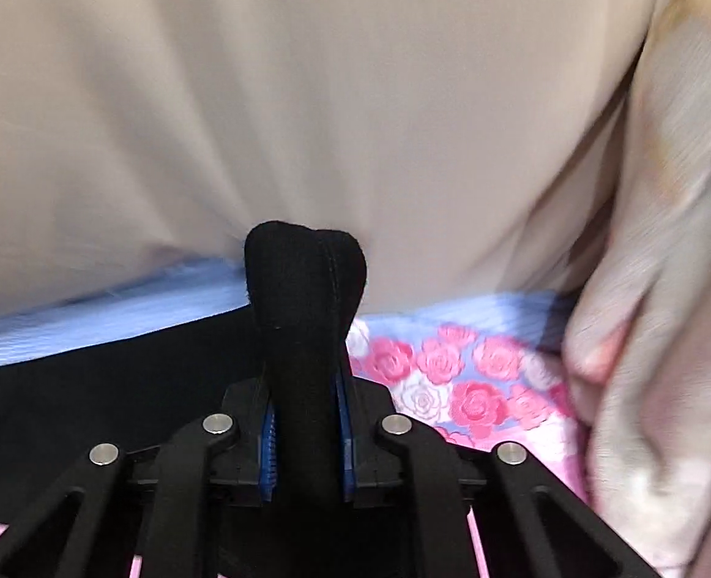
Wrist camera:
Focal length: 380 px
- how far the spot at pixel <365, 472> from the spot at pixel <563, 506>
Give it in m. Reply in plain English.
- Close to 0.041 m.
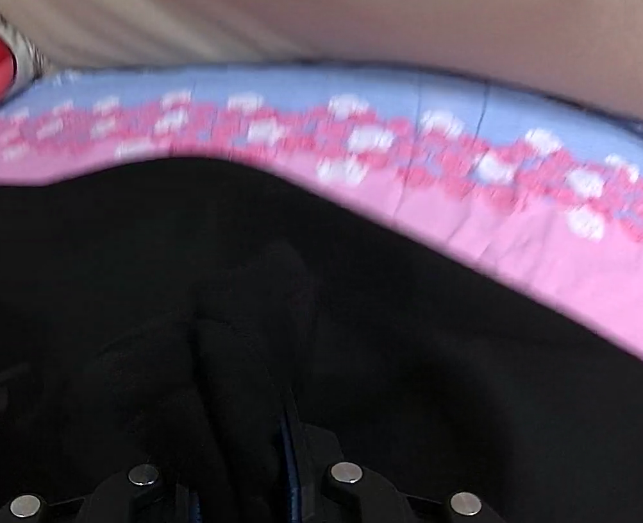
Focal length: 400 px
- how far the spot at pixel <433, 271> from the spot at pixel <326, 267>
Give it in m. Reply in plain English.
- Close to 0.051 m.
